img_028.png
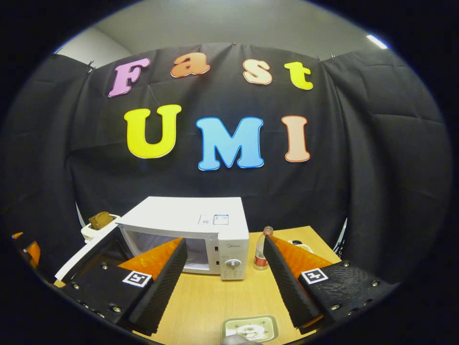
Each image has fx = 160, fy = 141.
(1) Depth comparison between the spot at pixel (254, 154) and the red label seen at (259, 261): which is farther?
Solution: The spot at pixel (254, 154).
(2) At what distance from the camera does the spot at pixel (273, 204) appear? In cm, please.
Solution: 82.1 centimeters.
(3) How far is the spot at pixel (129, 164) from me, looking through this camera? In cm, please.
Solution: 69.4 centimeters.
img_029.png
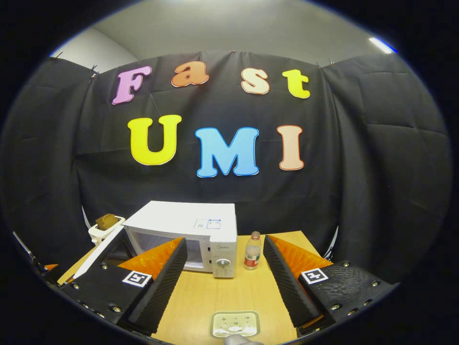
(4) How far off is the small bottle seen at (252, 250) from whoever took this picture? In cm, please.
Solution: 47.6 centimeters.
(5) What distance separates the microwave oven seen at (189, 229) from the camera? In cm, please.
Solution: 43.9 centimeters.
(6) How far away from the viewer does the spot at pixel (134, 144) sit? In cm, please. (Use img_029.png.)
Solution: 73.4 centimeters.
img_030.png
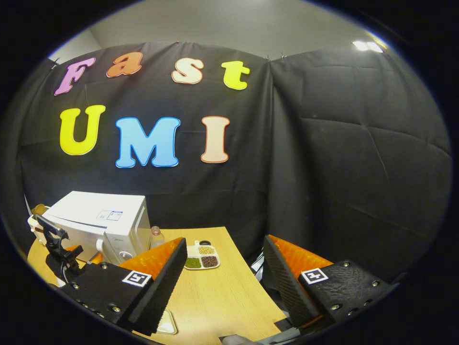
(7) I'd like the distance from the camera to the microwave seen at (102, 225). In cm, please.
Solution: 32.1 centimeters.
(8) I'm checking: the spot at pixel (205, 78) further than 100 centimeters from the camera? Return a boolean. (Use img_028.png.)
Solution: False
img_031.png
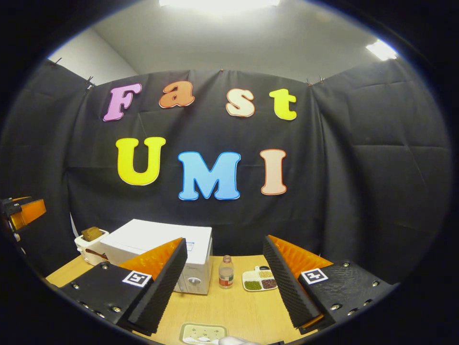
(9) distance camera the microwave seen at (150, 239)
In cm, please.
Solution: 46.5 centimeters.
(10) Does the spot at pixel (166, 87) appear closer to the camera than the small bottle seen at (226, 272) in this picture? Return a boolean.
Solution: False
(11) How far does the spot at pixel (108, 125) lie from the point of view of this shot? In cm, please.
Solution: 71.2 centimeters.
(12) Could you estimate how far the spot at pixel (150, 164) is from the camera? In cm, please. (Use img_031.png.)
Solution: 77.1 centimeters.
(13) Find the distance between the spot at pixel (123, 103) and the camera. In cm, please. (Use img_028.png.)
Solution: 62.9 centimeters.
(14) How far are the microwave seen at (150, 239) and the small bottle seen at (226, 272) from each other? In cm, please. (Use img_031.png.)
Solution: 31.2 centimeters.
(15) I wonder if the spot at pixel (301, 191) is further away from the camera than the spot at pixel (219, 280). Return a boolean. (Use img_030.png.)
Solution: True
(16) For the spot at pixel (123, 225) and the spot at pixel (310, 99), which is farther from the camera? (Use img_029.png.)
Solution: The spot at pixel (310, 99).
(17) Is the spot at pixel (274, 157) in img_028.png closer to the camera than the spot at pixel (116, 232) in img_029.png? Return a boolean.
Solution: False
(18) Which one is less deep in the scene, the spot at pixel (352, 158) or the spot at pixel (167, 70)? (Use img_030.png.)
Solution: The spot at pixel (352, 158).
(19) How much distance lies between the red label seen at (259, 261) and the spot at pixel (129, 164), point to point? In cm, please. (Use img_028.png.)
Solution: 80.1 centimeters.
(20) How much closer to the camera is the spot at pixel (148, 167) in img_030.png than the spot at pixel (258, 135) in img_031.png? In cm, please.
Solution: 13.8 centimeters.
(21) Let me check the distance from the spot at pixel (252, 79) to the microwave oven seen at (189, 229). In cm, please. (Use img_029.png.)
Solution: 93.7 centimeters.
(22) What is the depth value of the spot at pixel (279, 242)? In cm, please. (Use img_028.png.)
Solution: 12.2 centimeters.
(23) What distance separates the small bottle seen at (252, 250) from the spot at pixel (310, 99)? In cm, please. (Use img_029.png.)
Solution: 102.2 centimeters.
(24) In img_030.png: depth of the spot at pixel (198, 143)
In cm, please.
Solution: 80.5 centimeters.
